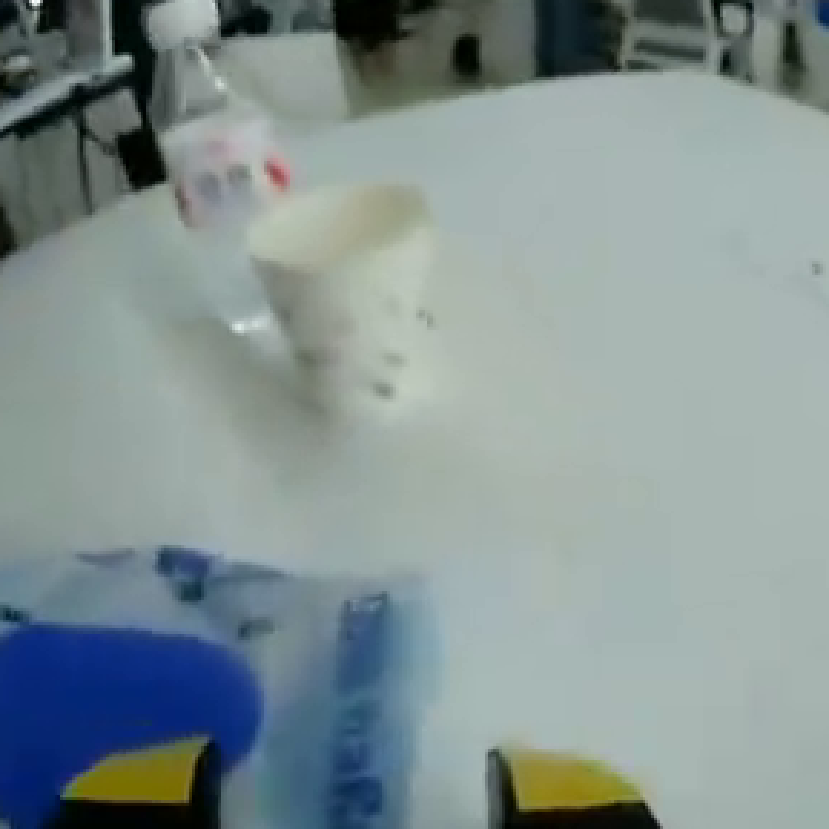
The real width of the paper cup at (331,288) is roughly 5.5cm.
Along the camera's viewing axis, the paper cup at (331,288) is 19.3cm out.
